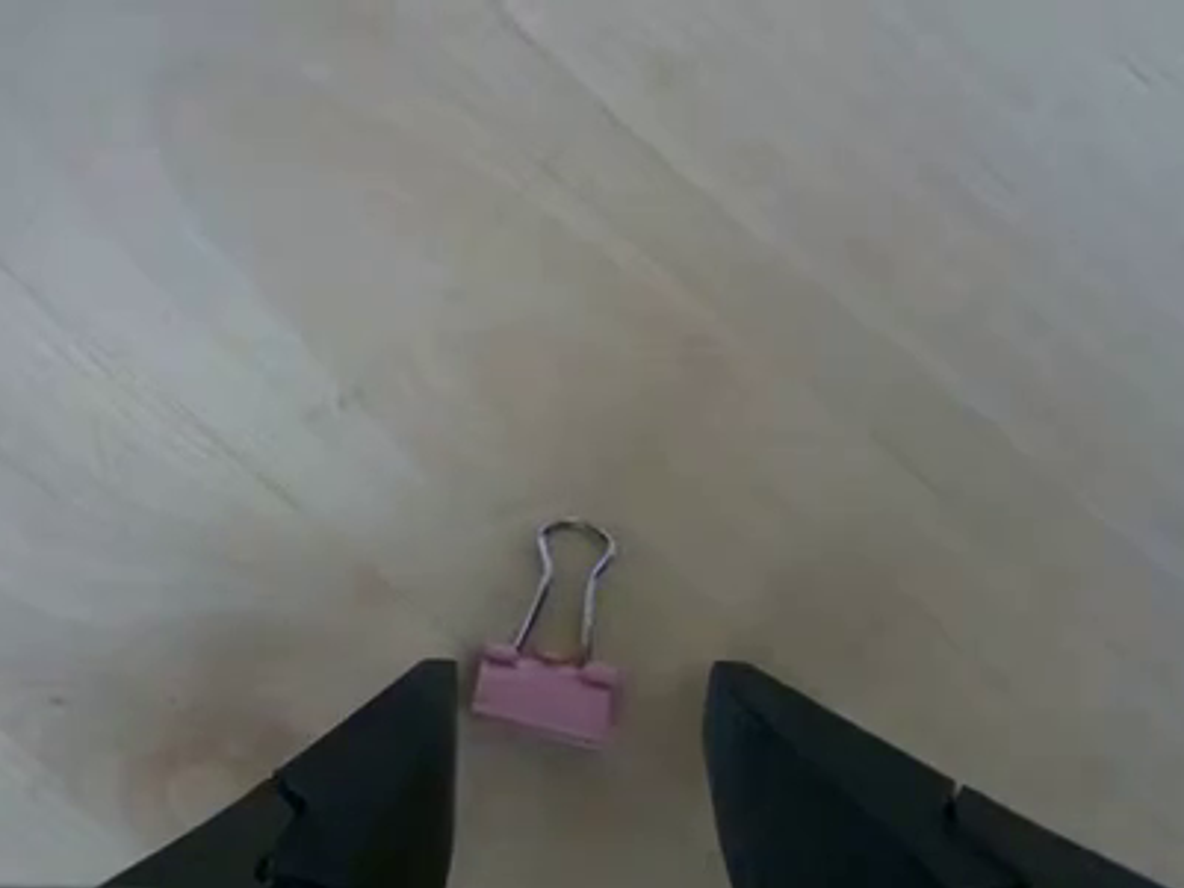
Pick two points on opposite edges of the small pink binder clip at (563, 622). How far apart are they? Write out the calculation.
Actual size ≈ 2.5 cm
Edge pixels: (537, 728), (589, 522)
Size in the image = sqrt((589 - 537)^2 + (728 - 522)^2) = 212 px
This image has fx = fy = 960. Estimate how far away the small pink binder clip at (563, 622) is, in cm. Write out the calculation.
Depth = focal length * actual size / size in the image = 960 * 2.5 / 212 = 11.3 cm
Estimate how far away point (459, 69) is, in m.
0.108
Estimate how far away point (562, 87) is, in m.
0.107
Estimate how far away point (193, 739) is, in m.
0.119
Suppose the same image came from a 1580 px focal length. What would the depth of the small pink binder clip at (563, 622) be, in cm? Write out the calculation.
Depth = focal length * actual size / size in the image = 1580 * 2.5 / 212 = 18.6 cm
